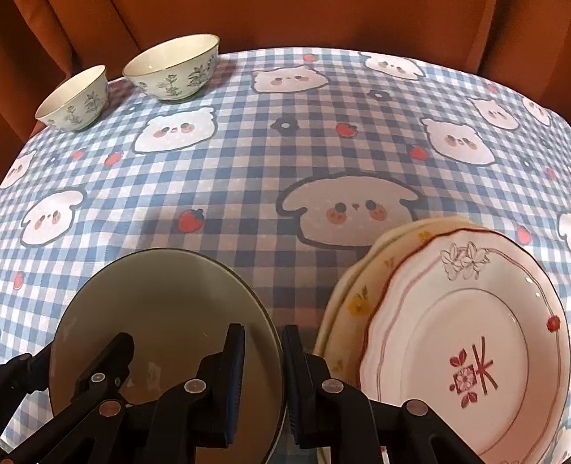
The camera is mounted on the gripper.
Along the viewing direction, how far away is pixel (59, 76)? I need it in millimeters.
385 millimeters
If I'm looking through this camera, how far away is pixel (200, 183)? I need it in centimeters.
24.3 centimeters
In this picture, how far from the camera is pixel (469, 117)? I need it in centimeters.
30.9 centimeters
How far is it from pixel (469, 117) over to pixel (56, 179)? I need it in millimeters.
573 millimeters
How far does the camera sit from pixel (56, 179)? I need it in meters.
0.269 meters
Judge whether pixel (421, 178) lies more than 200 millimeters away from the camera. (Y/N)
Y
